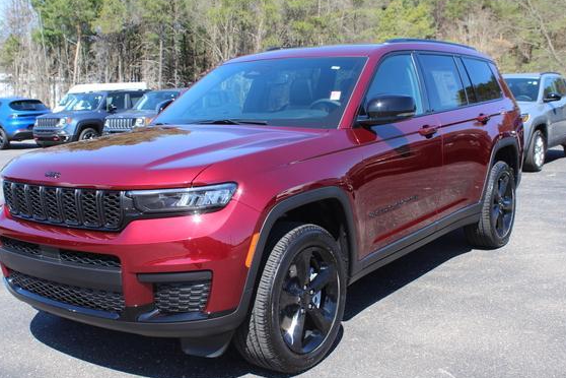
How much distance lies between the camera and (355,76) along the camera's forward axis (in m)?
4.06

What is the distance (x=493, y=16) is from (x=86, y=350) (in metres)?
48.4

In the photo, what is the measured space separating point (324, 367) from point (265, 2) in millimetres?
34257

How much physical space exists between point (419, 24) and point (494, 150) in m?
41.4

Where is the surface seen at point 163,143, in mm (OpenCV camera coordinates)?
(-695, -263, 3472)

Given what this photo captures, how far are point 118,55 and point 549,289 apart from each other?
4194 centimetres

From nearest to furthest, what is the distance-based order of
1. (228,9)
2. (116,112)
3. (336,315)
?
(336,315)
(116,112)
(228,9)

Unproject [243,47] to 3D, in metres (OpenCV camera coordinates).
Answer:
(-2.50, -9.04, 38.13)

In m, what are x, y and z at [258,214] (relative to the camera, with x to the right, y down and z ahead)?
(-0.12, 0.13, 2.95)

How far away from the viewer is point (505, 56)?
44.4m

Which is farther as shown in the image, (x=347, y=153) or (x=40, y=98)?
(x=40, y=98)

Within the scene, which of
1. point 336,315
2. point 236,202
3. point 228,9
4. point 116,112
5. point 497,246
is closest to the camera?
point 236,202

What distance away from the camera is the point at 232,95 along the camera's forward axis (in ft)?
14.7

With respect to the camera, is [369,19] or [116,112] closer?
[116,112]

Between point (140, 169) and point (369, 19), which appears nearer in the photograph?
point (140, 169)

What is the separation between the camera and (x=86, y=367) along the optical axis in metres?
3.49

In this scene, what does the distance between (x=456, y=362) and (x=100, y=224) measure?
7.04 ft

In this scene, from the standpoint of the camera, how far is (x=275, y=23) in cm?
3656

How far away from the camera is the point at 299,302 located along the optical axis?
332 centimetres

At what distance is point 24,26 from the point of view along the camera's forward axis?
4138 centimetres

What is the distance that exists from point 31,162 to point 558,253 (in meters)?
4.72

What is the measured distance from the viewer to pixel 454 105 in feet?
16.8

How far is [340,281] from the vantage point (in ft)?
11.7
